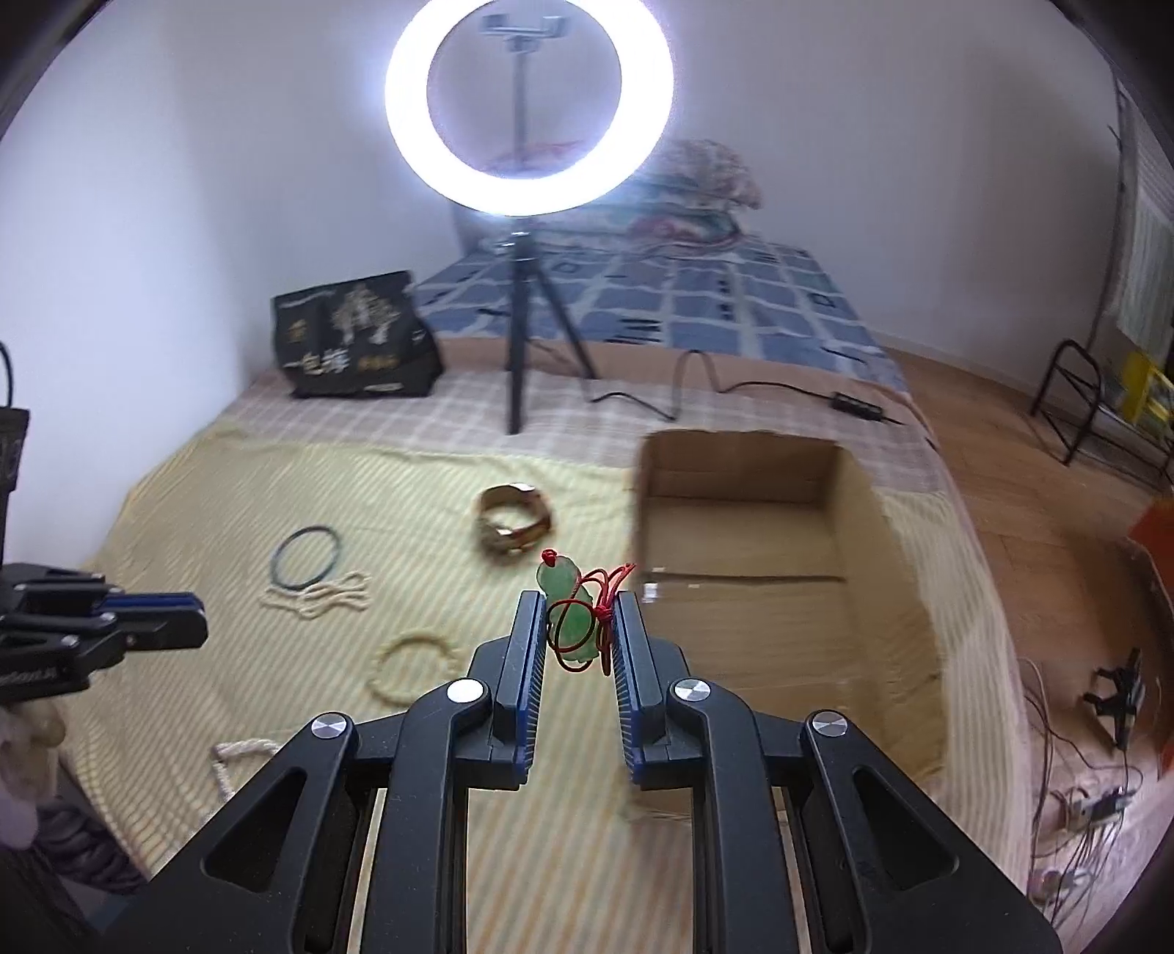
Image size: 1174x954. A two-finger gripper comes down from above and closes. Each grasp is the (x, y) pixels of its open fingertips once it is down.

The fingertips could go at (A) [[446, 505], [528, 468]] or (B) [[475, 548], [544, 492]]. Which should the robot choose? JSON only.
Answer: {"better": "B", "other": "misses"}

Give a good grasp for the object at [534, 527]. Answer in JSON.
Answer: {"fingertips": [[464, 528], [565, 508]]}

